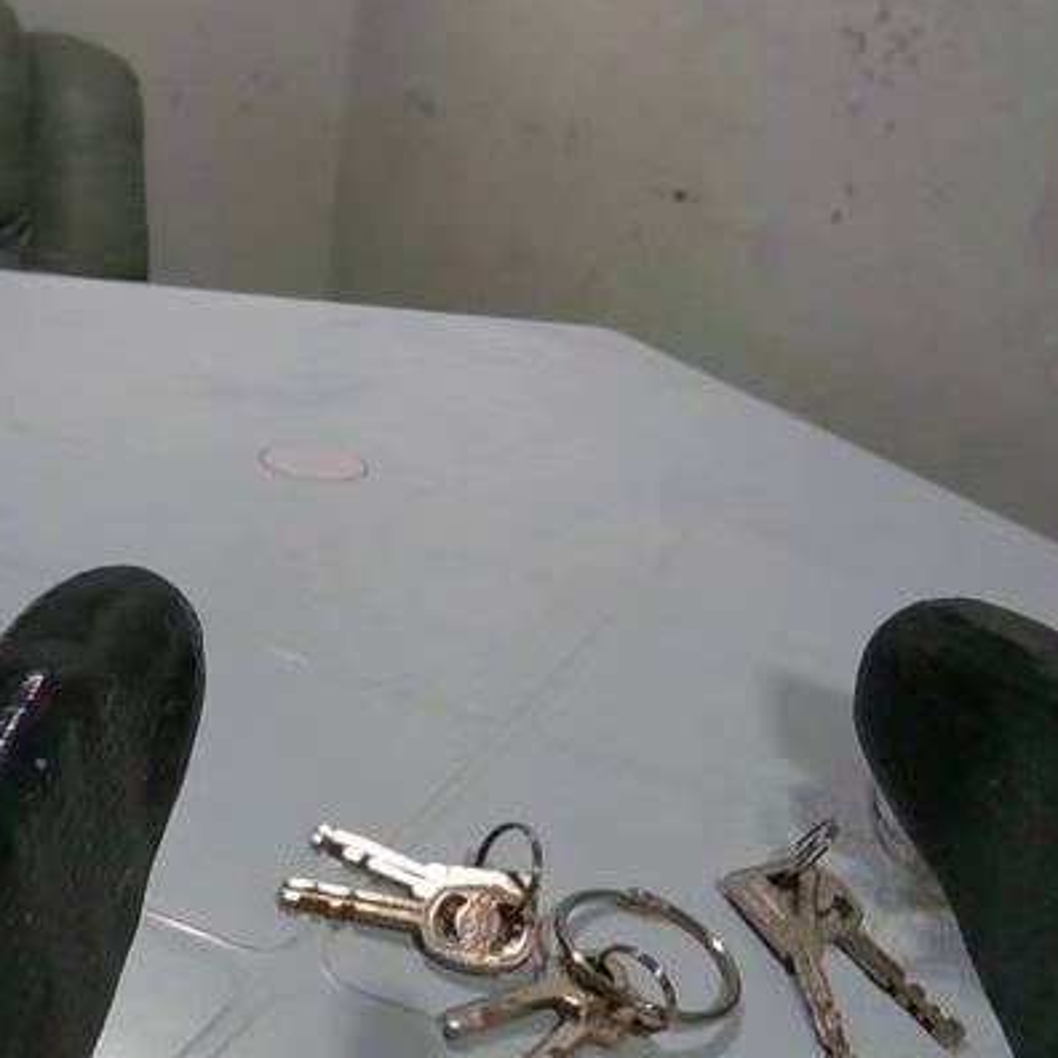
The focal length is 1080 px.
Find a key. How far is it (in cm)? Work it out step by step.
Location: (834, 912)
Endpoints: (821, 896), (947, 1048)
Size in pixels = √((947 - 821)² + (1048 - 896)²) = 197 px
True size ≈ 4.2 cm
Depth = focal length × true size / size in pixels = 1080 × 4.2 / 197 = 23.0 cm
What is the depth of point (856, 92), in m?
0.852
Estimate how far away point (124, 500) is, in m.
0.419
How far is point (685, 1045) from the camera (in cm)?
21.3
